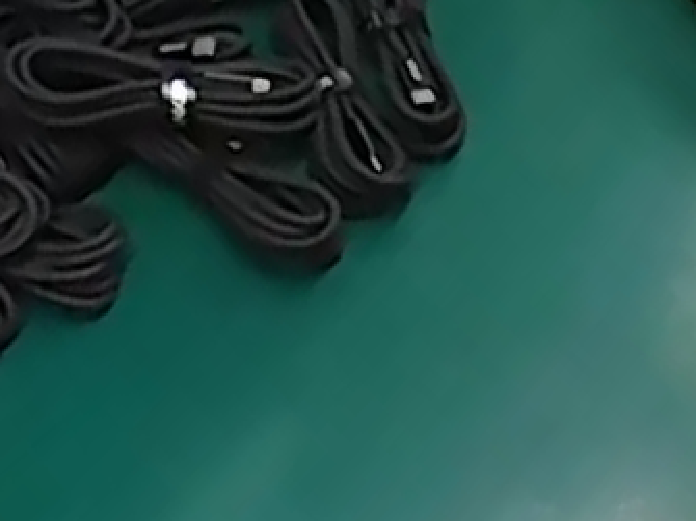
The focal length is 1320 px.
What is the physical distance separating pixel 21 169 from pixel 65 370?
0.080 metres

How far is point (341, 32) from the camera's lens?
52.6 cm

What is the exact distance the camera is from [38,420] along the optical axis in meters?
0.449

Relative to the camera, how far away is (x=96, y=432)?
0.449 metres

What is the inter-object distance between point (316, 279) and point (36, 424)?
110mm

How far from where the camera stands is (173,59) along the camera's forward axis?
49.4 centimetres

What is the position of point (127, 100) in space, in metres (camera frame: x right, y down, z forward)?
(-0.080, -0.058, 0.477)

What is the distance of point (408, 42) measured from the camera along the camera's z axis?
51.5 centimetres

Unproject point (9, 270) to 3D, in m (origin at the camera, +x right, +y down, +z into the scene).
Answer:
(-0.117, 0.003, 0.459)

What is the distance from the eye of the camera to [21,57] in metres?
0.465

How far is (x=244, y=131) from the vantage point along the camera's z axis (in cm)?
48.4

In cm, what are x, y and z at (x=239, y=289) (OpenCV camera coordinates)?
(-3.9, 1.0, 47.7)

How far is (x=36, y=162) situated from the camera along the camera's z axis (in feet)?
1.596

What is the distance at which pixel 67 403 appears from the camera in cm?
45.3
